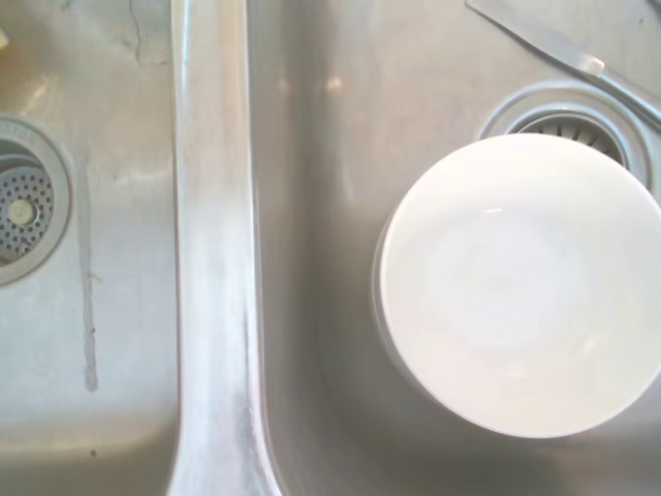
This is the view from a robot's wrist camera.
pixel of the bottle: Can't see any bottle.
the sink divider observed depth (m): 0.221
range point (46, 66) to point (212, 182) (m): 0.289
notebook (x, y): Not found.
